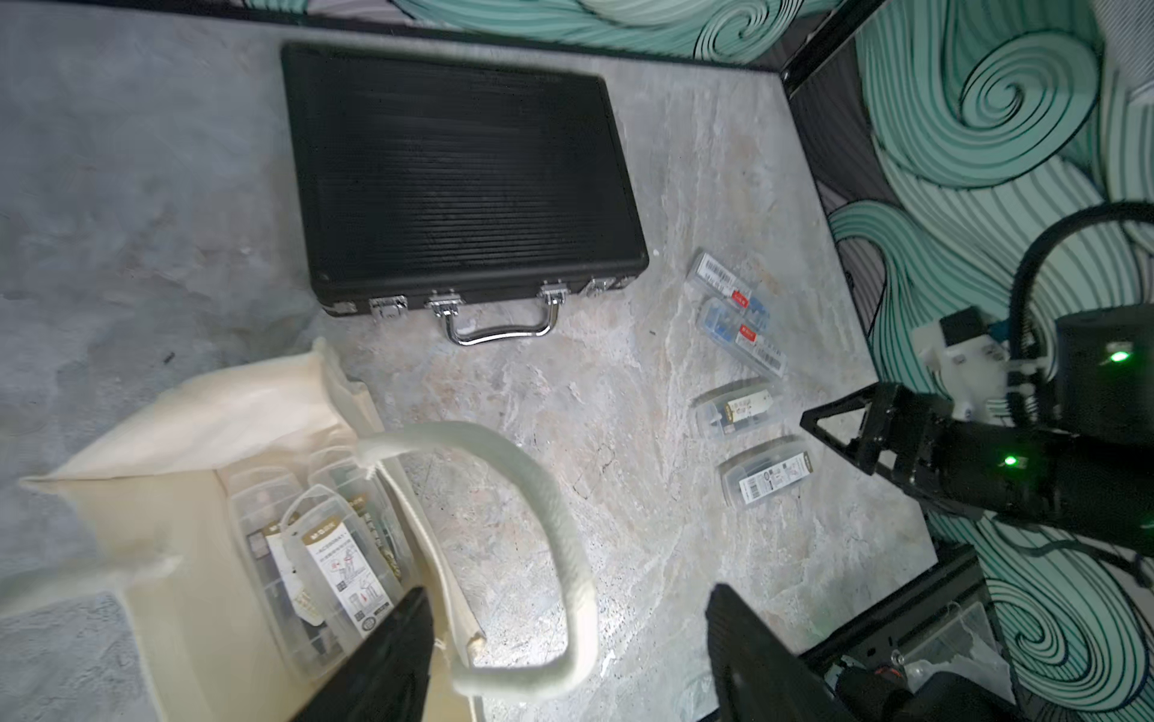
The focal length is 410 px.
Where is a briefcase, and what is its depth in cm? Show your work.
Pixel: (463, 175)
Edges: (300, 204), (625, 161)
Span in pixels = √((625 − 300)² + (204 − 161)²) = 328 px
True span ≈ 29.9 cm
Distance = focal length × true span / span in pixels = 410 × 29.9 / 328 = 37.4 cm
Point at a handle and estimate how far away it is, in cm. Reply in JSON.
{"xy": [572, 550], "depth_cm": 12.9}
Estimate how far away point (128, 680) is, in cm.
27.5
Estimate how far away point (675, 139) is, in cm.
54.4
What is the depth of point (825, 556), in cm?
48.9
